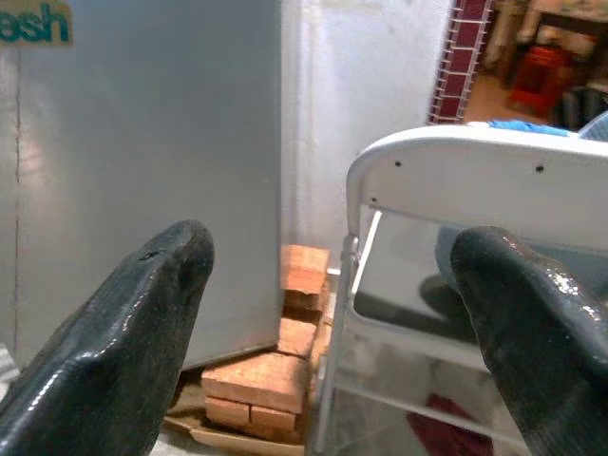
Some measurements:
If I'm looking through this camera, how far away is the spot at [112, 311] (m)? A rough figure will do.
0.06 m
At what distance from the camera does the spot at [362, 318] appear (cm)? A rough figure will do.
61 cm
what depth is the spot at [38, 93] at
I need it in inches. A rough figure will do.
19 in
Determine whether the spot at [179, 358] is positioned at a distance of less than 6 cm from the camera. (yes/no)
no
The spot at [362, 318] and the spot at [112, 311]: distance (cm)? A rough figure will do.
58 cm
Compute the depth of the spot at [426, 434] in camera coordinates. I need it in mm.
846 mm
